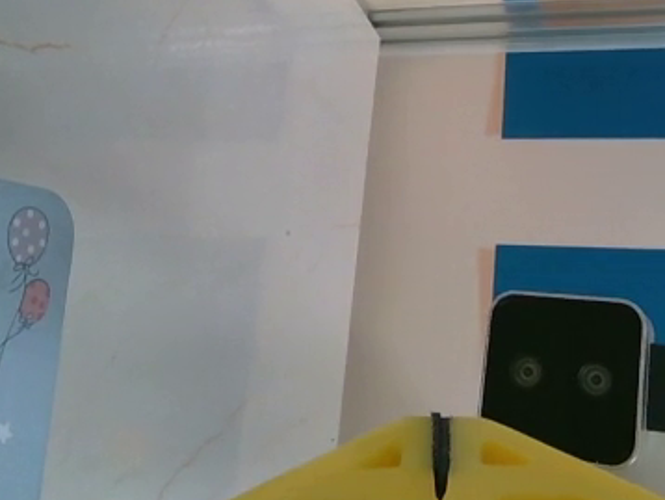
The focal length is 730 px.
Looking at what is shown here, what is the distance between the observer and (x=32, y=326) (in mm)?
231

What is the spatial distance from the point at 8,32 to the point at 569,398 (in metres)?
0.263

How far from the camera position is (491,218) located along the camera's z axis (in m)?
0.718

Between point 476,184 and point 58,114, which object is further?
point 476,184

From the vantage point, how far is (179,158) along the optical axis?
428 millimetres

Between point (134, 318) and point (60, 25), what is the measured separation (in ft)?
0.495

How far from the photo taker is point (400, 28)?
0.771 m

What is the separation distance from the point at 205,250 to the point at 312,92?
200 millimetres

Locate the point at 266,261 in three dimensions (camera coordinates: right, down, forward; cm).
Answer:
(-4.6, 0.7, 53.4)

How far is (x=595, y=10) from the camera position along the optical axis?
2.293ft

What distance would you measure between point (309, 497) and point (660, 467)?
13.4 cm

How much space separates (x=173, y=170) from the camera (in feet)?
1.394

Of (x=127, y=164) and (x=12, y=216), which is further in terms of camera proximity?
(x=127, y=164)

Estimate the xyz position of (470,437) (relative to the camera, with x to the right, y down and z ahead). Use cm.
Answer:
(1.6, 2.1, 8.5)

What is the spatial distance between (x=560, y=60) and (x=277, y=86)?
343mm

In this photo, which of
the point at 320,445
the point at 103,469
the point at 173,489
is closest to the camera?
the point at 103,469

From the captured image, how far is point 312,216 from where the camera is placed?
0.608 meters

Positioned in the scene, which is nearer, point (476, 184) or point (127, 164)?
point (127, 164)

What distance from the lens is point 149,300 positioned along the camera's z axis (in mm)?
410

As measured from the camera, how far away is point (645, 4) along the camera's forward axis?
67.8cm

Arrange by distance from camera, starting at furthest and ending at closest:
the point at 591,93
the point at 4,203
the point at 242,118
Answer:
the point at 591,93 > the point at 242,118 > the point at 4,203

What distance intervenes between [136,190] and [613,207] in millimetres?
467

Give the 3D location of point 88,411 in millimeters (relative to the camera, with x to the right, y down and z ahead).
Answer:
(-114, 75, 371)
